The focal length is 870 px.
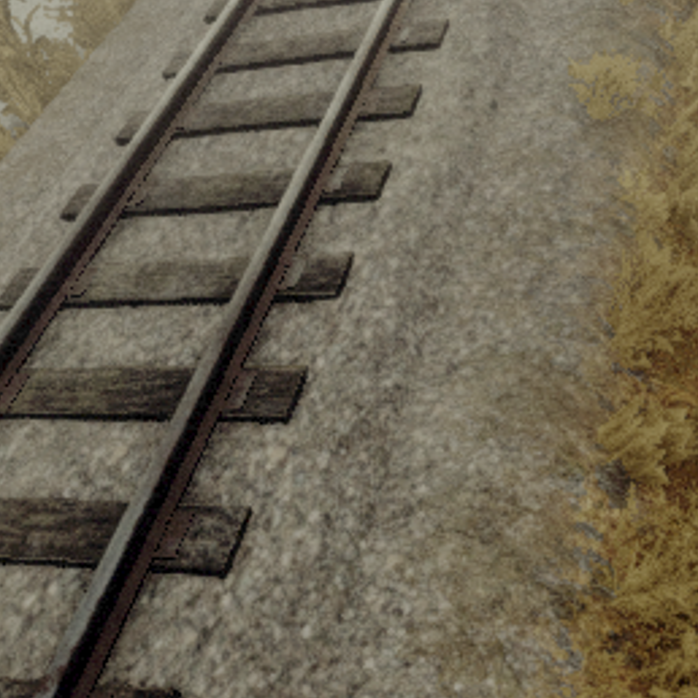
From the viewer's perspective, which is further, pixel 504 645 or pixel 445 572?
pixel 445 572

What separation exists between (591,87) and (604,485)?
323cm

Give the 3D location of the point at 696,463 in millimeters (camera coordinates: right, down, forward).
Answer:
(1912, 623, 4522)

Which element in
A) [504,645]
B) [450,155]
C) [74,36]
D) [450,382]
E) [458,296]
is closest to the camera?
[504,645]

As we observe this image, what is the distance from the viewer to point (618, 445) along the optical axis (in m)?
4.37

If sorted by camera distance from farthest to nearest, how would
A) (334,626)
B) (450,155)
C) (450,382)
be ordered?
(450,155), (450,382), (334,626)

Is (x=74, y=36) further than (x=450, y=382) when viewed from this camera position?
Yes

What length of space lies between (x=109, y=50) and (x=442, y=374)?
20.8 ft

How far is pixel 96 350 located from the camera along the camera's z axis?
5.81 meters

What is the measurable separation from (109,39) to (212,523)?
278 inches

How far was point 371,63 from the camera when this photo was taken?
7.40 metres

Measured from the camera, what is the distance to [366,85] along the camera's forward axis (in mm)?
7204

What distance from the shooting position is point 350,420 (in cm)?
473

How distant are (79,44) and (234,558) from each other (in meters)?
9.05

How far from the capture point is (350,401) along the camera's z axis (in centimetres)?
482

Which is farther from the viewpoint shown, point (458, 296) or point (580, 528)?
point (458, 296)

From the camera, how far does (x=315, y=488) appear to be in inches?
174

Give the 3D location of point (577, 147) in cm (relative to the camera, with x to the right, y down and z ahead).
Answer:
(162, -135, 625)

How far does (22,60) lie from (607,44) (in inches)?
237

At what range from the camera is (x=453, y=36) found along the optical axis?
24.9ft

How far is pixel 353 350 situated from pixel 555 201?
1.80 metres

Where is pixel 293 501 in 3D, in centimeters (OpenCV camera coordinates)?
(-27, 79, 438)

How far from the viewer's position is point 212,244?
6.33 m
